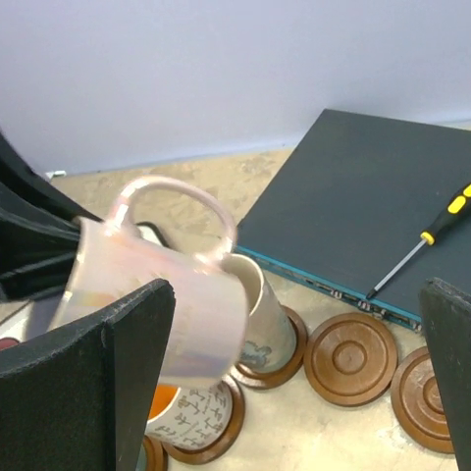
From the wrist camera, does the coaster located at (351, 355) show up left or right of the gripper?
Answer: right
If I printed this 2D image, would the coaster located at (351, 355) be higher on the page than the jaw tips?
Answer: no
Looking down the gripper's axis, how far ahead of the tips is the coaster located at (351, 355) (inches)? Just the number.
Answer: 4.9
